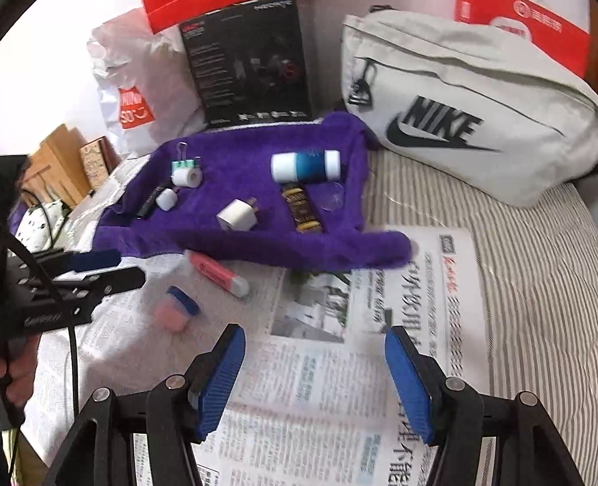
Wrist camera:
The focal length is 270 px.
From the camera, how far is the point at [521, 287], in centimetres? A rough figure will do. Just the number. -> 19
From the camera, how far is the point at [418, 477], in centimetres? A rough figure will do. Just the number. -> 11
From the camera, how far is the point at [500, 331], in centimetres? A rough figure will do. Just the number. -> 17
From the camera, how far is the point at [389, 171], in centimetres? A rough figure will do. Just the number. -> 32
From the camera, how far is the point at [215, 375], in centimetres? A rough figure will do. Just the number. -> 8
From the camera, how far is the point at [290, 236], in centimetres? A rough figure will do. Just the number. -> 22
